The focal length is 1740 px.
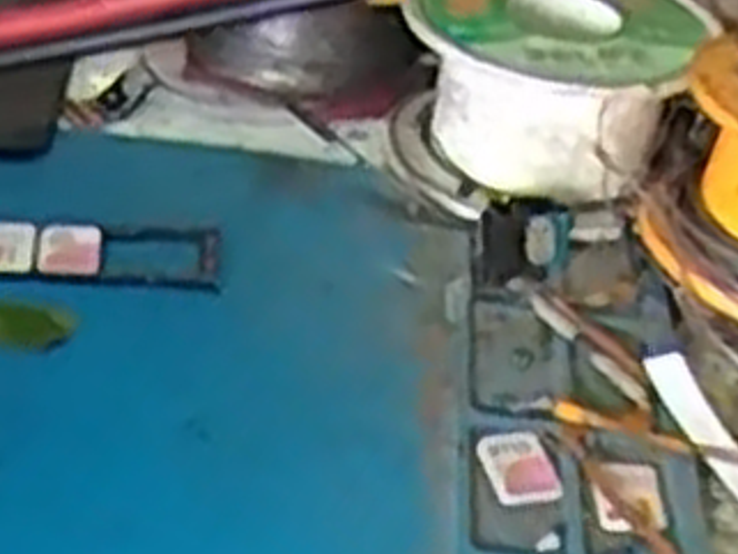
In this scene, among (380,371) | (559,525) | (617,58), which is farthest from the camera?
(617,58)

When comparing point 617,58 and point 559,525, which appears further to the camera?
point 617,58

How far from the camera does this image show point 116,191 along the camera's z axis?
283mm

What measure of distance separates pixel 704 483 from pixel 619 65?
7.5 centimetres

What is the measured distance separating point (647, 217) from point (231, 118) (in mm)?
78

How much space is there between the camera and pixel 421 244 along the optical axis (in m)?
0.277

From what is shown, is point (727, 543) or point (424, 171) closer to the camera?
point (727, 543)

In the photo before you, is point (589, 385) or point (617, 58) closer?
point (589, 385)

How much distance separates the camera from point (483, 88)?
11.03 inches

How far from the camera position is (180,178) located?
292mm

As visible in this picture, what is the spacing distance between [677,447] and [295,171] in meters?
0.087

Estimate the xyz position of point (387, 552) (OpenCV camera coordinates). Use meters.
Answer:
(0.002, 0.035, 0.220)

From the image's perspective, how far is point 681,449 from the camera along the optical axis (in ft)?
0.794

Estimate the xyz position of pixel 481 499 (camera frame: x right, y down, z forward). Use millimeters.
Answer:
(15, 30, 231)

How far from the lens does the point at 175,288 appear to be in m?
0.261

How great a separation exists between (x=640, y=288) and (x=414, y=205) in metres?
0.040

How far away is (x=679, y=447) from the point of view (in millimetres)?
243

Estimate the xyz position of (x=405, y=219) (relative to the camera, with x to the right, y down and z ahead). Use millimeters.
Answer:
(6, -9, 285)

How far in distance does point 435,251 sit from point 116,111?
0.069 m

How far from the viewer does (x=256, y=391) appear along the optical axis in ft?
0.801

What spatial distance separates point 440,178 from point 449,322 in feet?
0.133

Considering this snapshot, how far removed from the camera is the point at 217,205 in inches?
11.16

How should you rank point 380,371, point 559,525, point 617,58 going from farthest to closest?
point 617,58 > point 380,371 > point 559,525
